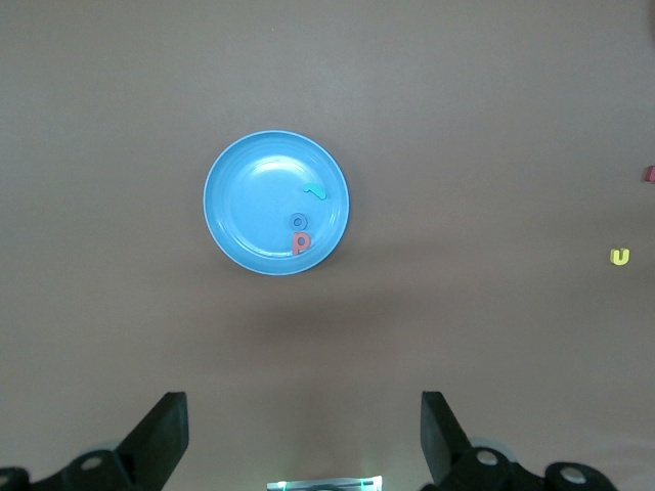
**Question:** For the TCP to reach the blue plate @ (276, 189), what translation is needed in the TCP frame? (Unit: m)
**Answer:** left 0.066 m, up 0.112 m, forward 0.401 m

